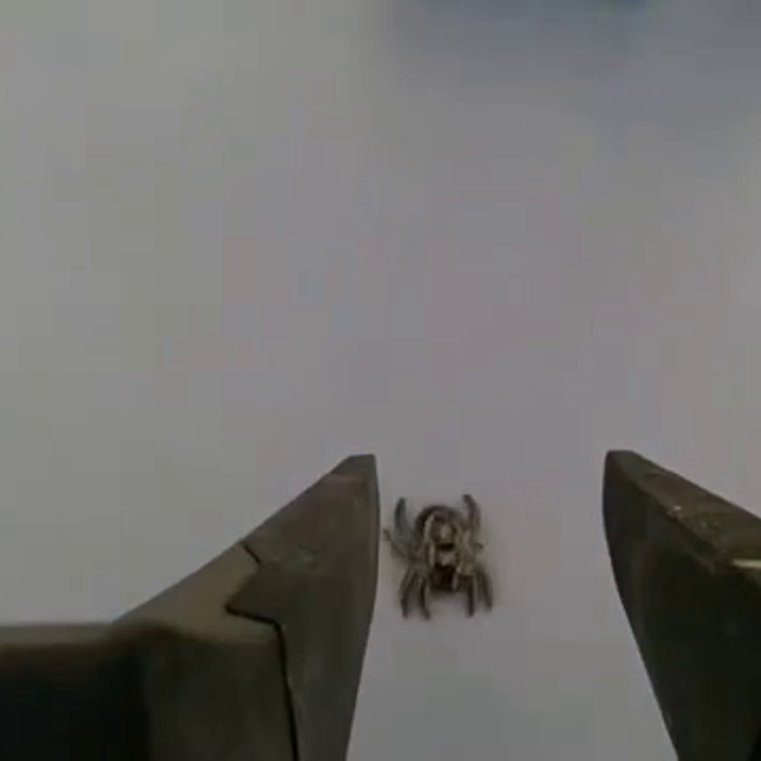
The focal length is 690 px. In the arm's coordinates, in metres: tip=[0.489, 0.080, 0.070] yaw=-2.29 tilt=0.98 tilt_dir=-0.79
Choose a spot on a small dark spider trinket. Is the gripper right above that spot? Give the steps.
Small dark spider trinket: at (436, 540)
Going straight down, the gripper lands at: (440, 622)
Gap right in the picture ≈ -0.002 m
Gap up in the picture ≈ 0.020 m
Picture right, in the arm's axes = (cos(yaw), sin(yaw)) = (cos(-2.29), sin(-2.29)) = (-0.659, -0.752)
Picture up, in the arm's axes = (-sin(yaw), cos(yaw)) = (0.752, -0.659)
Move = gap right × picture right + gap up × picture up = -0.002 × (-0.659, -0.752) + 0.020 × (0.752, -0.659) = (0.016, -0.012) m
Target = tip + move = (0.489, 0.080) + (0.016, -0.012) = (0.505, 0.068) m
Length of the move = √(0.016² + (-0.012)²) = 0.02000 m
Lined up (within 0.02 m)? 0.02000 ≥ 0.02, so no
